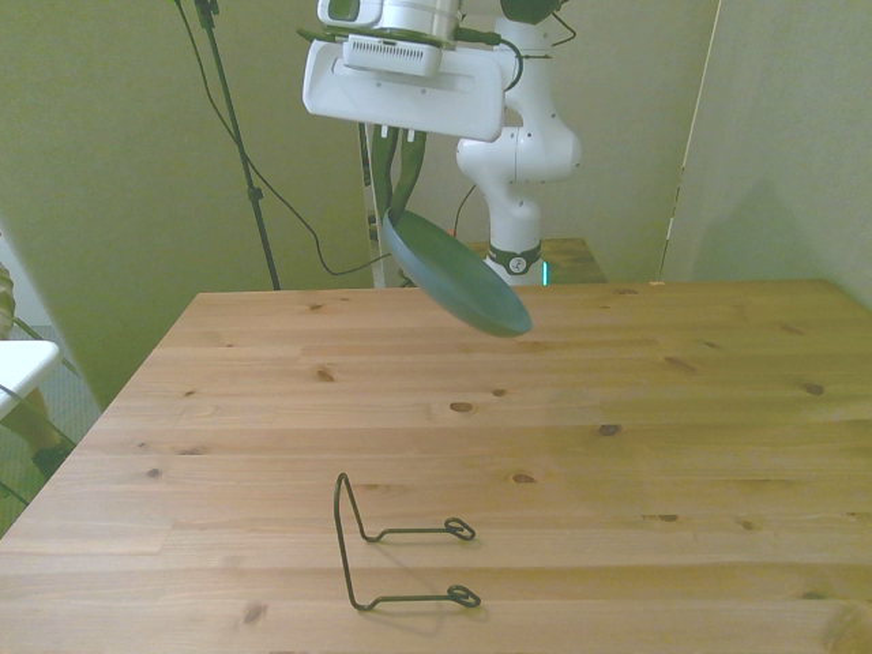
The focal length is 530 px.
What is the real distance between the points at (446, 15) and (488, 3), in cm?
9.4
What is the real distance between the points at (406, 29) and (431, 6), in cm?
2.9
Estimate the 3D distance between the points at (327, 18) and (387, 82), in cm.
7.6
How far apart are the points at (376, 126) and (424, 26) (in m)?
0.101
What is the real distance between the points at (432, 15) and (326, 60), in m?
0.114
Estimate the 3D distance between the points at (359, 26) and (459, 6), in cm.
9.5
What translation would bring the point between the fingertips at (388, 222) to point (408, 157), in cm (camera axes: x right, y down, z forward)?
2.2, -5.9, -3.4
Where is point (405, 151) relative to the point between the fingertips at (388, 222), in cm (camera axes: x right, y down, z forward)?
1.9, -6.4, -3.5
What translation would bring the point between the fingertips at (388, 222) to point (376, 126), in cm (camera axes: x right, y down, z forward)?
-0.9, -9.0, -3.6
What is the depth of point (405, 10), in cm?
46.6
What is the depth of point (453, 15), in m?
0.483
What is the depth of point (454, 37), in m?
0.495
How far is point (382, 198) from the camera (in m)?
0.549
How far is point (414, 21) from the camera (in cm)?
46.9
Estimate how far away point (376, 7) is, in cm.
47.3
